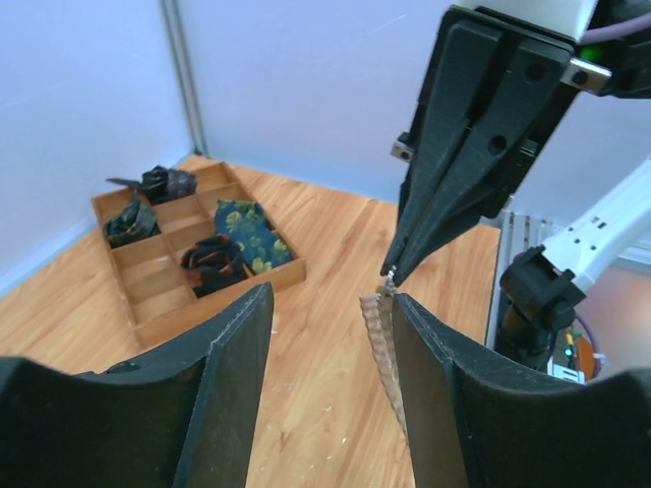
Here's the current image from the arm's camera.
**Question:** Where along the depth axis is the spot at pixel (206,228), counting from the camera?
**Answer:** 69.0 centimeters

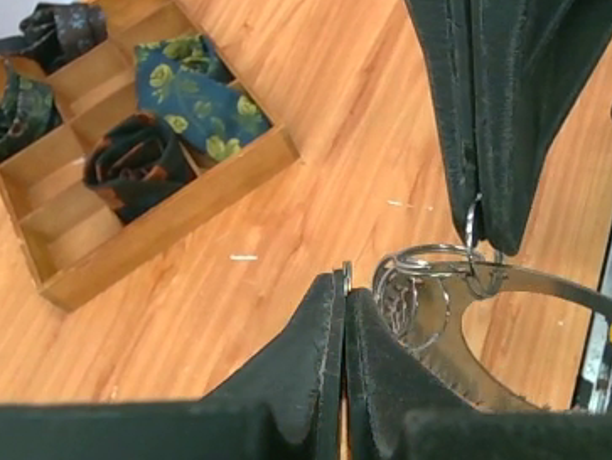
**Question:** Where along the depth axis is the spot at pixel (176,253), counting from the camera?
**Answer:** 62.2 centimeters

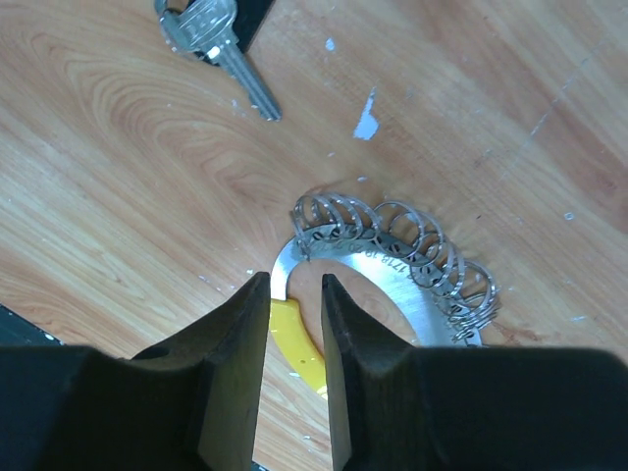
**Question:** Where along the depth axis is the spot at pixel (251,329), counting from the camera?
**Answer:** 10.5 centimeters

